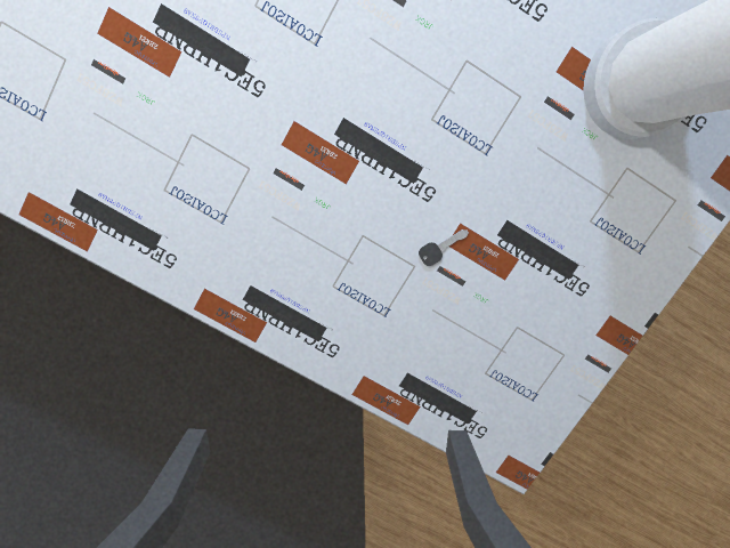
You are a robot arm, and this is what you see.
Operator: How far does pixel 615,458 lie from the point of view of this shot?
(A) 68 centimeters
(B) 312 centimeters
(C) 145 centimeters
Robot: (C) 145 centimeters
Operator: is the key @ 437,250 closer than 23 centimeters to the camera
(A) No
(B) Yes
Robot: (A) No
Operator: Camera-to-pixel 309,220 range?
(A) 22 centimeters
(B) 61 centimeters
(C) 14 centimeters
(D) 37 centimeters
Robot: (D) 37 centimeters
Operator: Estimate the distance between the camera and pixel 618,510.
(A) 275 centimeters
(B) 44 centimeters
(C) 81 centimeters
(D) 149 centimeters
Robot: (D) 149 centimeters
Operator: Please estimate how far the key @ 437,250 lies from pixel 155,422.
(A) 61 centimeters
(B) 198 centimeters
(C) 109 centimeters
(D) 33 centimeters
Robot: (A) 61 centimeters
Operator: Work out how far pixel 136,75 is from the camera's viewpoint.
(A) 18 centimeters
(B) 34 centimeters
Robot: (B) 34 centimeters
Operator: I want the depth gap: how far behind pixel 155,422 is pixel 698,387?
(A) 106 centimeters
(B) 70 centimeters
Robot: (B) 70 centimeters
Operator: Pixel 594,394 is how far from the camera?
(A) 40 centimeters
(B) 86 centimeters
Robot: (A) 40 centimeters
